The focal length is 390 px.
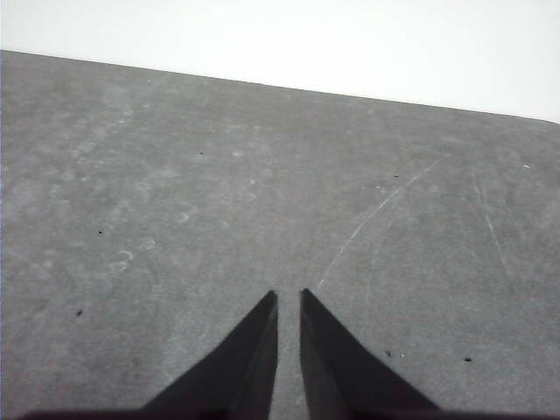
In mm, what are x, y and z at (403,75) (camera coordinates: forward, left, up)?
(646, -191, 218)

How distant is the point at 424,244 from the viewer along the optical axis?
1.153ft

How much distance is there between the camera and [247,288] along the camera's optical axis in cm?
28.4

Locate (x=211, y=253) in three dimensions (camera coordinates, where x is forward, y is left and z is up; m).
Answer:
(0.310, 0.059, -0.035)

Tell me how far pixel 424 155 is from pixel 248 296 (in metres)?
0.340

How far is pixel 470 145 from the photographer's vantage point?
0.562m

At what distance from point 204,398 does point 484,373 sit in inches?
9.28

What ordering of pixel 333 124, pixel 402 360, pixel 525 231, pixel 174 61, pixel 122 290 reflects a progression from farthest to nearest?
pixel 174 61 → pixel 333 124 → pixel 525 231 → pixel 122 290 → pixel 402 360

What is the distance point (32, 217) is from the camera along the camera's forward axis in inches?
12.52

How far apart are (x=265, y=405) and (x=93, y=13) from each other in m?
0.699

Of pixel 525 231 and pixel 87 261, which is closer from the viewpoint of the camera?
pixel 87 261

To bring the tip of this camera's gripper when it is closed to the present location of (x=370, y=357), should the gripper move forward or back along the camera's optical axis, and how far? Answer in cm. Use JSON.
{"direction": "back", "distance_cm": 4.1}

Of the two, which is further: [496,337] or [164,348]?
[496,337]

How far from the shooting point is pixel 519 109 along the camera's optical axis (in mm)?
661

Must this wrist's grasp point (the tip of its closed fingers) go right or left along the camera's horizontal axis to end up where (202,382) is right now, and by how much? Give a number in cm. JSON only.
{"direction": "left", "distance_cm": 1.7}

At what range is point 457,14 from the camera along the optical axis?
594mm

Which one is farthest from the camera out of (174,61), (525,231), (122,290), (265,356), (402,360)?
(174,61)

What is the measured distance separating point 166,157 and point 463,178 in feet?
1.118

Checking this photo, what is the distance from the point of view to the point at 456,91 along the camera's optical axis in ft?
2.145

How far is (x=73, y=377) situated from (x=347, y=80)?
0.579 meters

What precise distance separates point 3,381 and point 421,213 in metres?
0.350

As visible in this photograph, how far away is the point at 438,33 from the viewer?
610 millimetres

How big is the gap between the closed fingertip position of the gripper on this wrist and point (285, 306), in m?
0.155

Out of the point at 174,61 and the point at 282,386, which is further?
the point at 174,61

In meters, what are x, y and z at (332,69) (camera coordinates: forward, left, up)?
(0.649, -0.074, 0.229)

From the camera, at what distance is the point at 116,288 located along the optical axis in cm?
27.0

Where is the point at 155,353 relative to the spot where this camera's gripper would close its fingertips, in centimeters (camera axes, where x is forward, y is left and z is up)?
(11.0, 7.8, -5.5)
